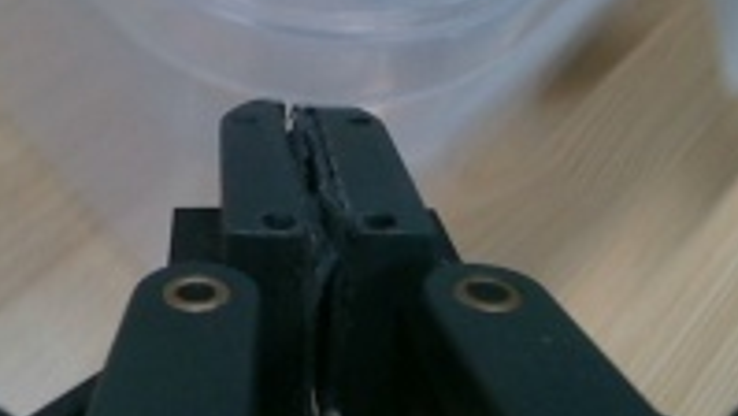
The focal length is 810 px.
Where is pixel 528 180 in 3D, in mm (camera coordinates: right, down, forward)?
(44, -9, 241)

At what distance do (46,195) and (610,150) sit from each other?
16.2cm

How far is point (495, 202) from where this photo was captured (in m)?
0.235

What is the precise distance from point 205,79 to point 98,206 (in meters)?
0.050

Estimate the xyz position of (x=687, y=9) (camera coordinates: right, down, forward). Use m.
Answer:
(0.105, -0.068, 0.289)

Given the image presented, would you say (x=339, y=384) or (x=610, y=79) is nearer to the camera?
(x=339, y=384)

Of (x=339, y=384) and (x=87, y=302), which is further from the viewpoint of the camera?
(x=87, y=302)

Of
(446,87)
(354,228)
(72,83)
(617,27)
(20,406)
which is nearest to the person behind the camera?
(354,228)

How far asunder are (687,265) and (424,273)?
0.580 ft

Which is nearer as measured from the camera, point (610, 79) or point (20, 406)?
point (20, 406)

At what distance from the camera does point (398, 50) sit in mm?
251

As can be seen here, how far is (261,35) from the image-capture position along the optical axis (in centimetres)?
24.1

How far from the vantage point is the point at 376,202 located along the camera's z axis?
3.42 inches

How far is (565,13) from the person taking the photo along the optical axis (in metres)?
0.275

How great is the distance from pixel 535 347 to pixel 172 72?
0.585ft

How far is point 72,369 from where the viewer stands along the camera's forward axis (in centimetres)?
18.6

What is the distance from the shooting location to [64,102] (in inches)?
8.50

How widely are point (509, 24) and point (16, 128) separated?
0.513 ft

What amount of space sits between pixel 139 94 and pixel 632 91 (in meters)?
0.152

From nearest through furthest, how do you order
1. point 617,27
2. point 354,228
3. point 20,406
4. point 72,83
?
point 354,228
point 20,406
point 72,83
point 617,27

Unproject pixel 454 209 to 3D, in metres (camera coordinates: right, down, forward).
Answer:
(0.022, 0.000, 0.230)

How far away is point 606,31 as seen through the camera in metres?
0.275

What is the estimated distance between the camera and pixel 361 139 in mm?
102
